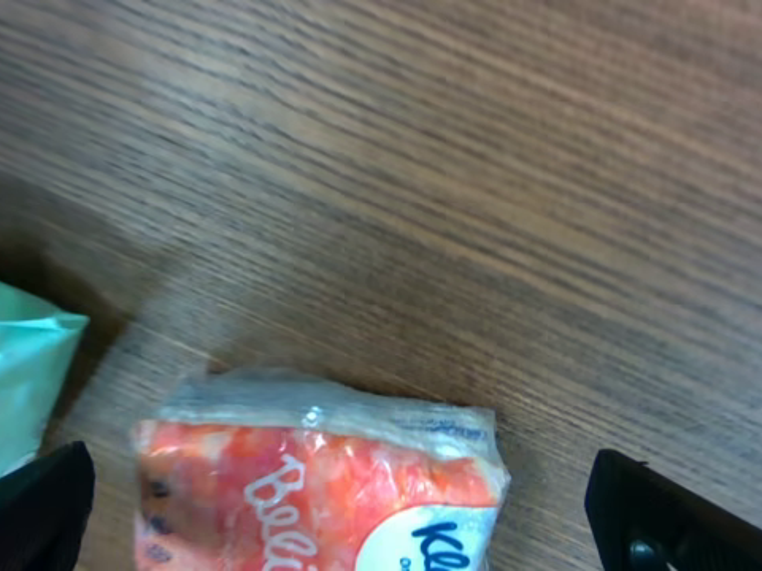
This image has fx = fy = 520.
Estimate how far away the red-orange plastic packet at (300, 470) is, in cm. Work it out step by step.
Actual size ≈ 7.0 cm
Opposite edges: (140, 470), (505, 470)
Size in the image = 505 − 140 = 365 px
Depth = focal length × actual size ÷ size in the image = 520 × 7.0 ÷ 365 = 10.0 cm
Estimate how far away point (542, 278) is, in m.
0.12
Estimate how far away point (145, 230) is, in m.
0.13
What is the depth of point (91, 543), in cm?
14.4
